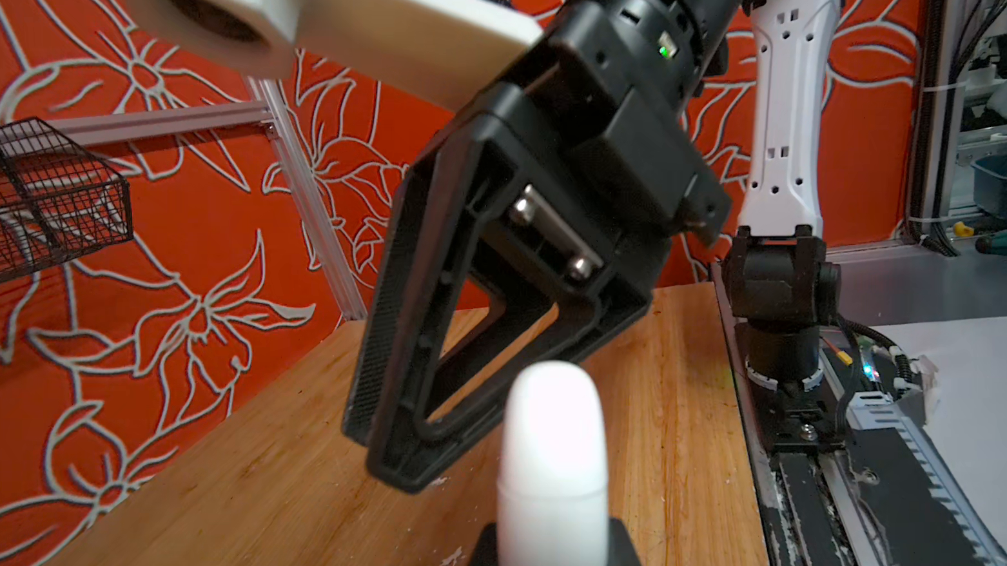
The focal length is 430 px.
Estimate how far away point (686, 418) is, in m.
0.428
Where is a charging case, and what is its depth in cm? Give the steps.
Position in the image: (552, 459)
Edges: (497, 497), (608, 497)
Size in the image = 608 - 497 = 111 px
True size ≈ 1.9 cm
Distance from the camera = focal length × true size / size in the image = 430 × 1.9 / 111 = 7.4 cm
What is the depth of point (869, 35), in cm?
56.7
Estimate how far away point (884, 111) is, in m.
0.597
